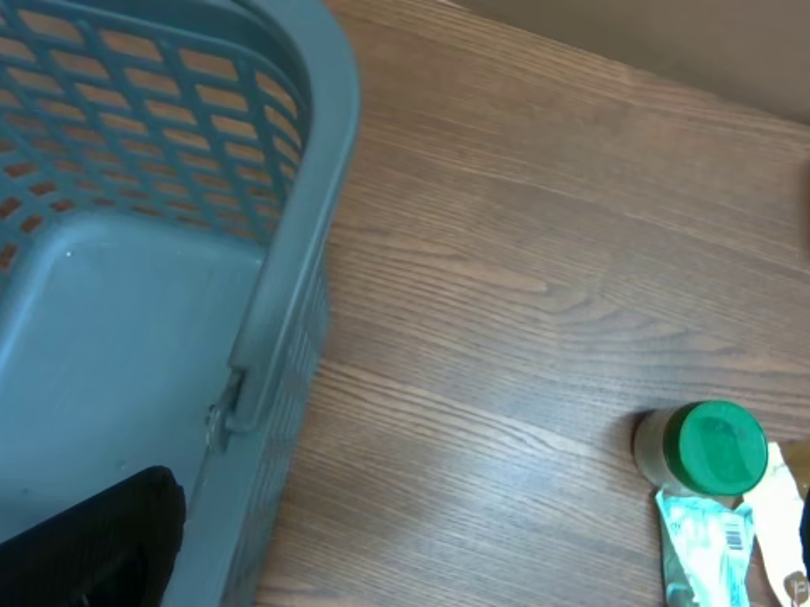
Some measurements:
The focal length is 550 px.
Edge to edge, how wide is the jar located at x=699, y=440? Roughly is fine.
about 6 centimeters
